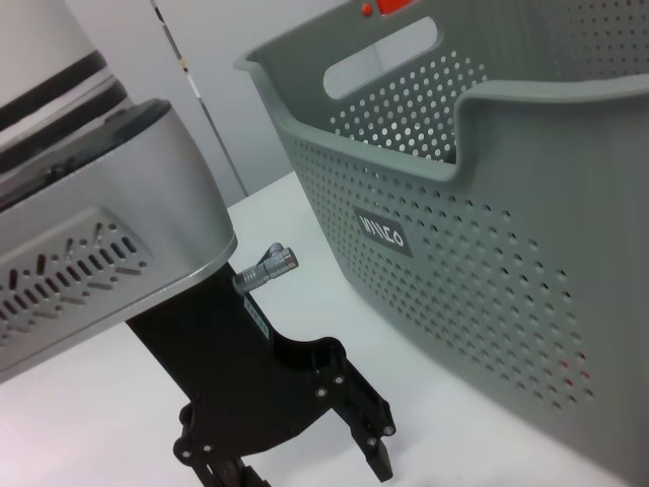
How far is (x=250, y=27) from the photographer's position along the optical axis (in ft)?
2.51

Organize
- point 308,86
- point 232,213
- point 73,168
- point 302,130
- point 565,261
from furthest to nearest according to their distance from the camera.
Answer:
point 232,213 → point 308,86 → point 302,130 → point 565,261 → point 73,168

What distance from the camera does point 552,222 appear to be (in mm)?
210

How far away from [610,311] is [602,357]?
2.6 centimetres

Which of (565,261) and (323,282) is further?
(323,282)

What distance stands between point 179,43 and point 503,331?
0.61 m

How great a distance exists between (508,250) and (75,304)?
15.8cm

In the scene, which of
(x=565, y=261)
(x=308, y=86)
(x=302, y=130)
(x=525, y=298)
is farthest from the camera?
(x=308, y=86)

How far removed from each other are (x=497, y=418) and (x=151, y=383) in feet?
0.91

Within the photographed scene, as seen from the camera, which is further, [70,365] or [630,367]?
[70,365]

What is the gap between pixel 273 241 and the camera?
61.1cm

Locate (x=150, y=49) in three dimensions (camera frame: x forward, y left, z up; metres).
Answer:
(0.740, 0.215, 0.236)

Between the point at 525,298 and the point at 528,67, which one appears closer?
the point at 525,298

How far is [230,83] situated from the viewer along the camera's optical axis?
78.6 cm

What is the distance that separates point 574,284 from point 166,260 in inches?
5.55

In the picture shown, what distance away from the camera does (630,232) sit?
187 millimetres

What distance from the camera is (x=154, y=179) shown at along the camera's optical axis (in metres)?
0.18

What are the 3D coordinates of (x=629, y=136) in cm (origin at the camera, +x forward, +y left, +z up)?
(16.6, -8.0, 2.9)

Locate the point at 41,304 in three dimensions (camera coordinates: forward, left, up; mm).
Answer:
(189, 88, -18)

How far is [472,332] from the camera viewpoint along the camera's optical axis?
1.010 ft

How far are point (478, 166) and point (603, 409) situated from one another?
11.2cm

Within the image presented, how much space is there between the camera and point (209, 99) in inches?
30.92

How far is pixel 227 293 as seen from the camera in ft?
0.74
